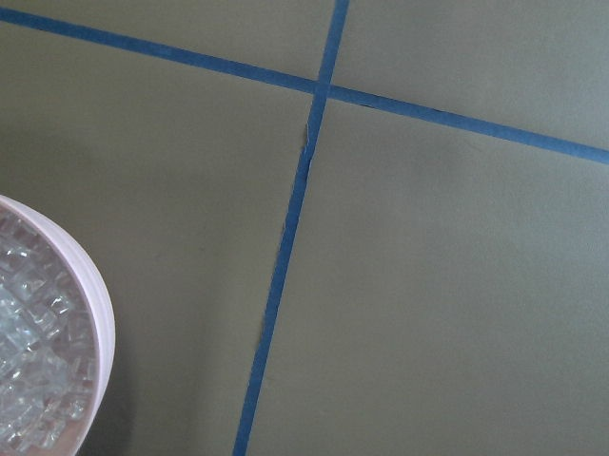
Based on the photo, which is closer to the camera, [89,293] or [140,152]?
[89,293]

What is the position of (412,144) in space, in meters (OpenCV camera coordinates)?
(0.082, -0.063, 0.339)

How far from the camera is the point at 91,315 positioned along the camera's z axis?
0.239 m

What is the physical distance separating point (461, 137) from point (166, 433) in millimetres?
325

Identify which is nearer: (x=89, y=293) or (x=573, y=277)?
(x=89, y=293)

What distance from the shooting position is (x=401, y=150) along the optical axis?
1.111 feet

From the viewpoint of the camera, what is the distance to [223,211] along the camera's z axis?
336mm

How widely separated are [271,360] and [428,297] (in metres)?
0.132

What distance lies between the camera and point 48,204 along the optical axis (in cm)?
33.0

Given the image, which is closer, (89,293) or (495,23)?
(89,293)

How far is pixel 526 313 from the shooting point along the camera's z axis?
34.9 cm

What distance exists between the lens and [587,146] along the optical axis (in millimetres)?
344

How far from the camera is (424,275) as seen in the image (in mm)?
344

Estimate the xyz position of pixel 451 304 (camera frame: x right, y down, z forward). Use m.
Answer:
(0.115, 0.061, 0.346)

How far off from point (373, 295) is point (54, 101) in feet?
0.927

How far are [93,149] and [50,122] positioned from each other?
0.123 ft

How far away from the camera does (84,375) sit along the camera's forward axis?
277mm

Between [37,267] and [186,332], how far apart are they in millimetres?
113

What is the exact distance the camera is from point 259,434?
34.5cm

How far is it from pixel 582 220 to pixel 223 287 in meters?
0.287

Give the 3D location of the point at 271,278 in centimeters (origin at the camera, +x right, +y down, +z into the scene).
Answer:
(-2.6, 4.0, 34.0)
